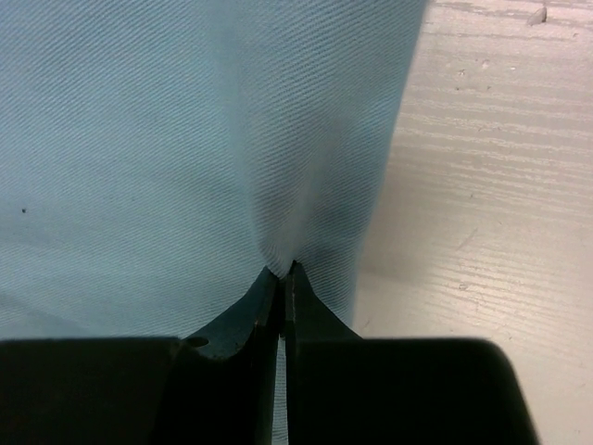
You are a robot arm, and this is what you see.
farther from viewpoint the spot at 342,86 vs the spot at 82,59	spot at 82,59
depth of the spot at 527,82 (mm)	119
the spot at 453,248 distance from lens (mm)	143
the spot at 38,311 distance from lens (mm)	197
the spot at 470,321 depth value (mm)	150
